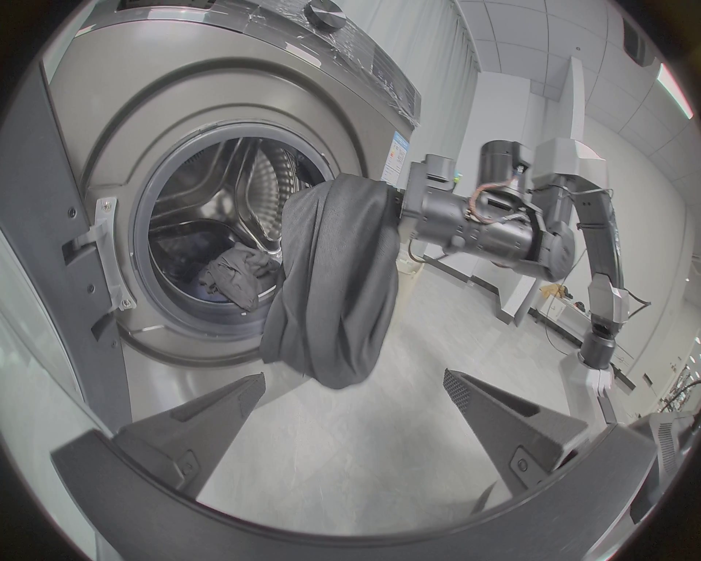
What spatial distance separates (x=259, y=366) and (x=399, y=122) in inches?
22.37

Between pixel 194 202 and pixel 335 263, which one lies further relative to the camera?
pixel 194 202

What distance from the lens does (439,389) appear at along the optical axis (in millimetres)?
650

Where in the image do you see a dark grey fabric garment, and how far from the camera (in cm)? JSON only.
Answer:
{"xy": [332, 277], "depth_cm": 17.2}

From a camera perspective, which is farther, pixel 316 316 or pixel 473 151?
pixel 473 151

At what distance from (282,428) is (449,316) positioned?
1243mm

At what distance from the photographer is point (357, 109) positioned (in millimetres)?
227

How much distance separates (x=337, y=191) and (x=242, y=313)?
28.0 centimetres

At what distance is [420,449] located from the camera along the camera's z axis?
424 millimetres

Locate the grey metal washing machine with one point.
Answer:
[218, 94]

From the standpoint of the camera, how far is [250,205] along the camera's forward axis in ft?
1.491

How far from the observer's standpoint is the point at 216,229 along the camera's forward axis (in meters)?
0.428

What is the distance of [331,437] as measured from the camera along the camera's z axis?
1.375 ft

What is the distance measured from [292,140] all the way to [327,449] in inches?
25.32

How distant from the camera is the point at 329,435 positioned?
0.423m

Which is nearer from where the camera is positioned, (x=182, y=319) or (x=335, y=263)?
(x=335, y=263)

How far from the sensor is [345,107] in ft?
0.704

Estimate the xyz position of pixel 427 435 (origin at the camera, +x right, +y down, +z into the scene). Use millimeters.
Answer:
(247, 491, 468)

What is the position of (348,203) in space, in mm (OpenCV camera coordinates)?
(-1, -70, 167)
